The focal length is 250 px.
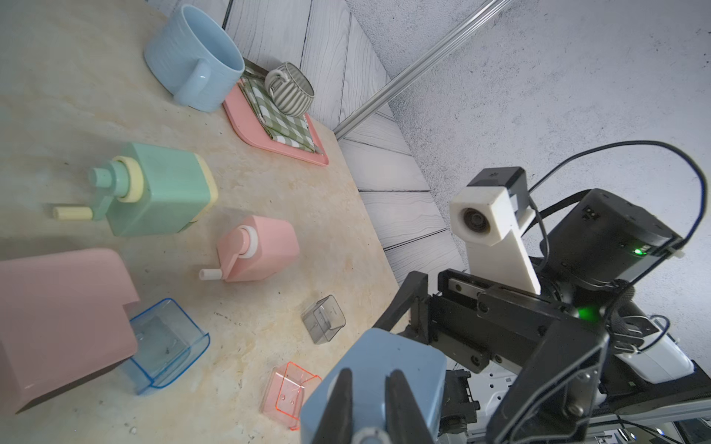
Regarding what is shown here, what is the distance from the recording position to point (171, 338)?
0.754 feet

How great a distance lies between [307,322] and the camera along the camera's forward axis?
0.387 metres

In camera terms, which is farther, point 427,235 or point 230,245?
point 427,235

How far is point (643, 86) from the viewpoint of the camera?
56.1 cm

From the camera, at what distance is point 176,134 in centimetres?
32.7

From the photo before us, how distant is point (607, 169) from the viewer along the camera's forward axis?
1.941 feet

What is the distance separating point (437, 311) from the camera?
0.741ft

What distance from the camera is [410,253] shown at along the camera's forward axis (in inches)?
31.05

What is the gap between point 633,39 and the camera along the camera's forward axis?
0.567 meters

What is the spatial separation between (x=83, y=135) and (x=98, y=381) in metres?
0.212

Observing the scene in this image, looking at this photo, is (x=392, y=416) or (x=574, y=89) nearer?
(x=392, y=416)

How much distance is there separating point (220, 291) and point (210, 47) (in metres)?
0.334

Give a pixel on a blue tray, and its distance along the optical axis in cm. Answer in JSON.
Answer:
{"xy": [165, 341], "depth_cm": 22.5}

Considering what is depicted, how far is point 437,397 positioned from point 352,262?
48.6cm

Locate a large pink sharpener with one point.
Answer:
[57,319]

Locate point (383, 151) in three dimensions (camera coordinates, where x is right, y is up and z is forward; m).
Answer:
(0.064, 0.259, 0.819)

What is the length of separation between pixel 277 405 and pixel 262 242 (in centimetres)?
17.9

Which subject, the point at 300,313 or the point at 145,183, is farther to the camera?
the point at 300,313

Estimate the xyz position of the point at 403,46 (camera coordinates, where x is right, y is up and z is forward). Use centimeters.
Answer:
(10.8, 49.3, 69.2)
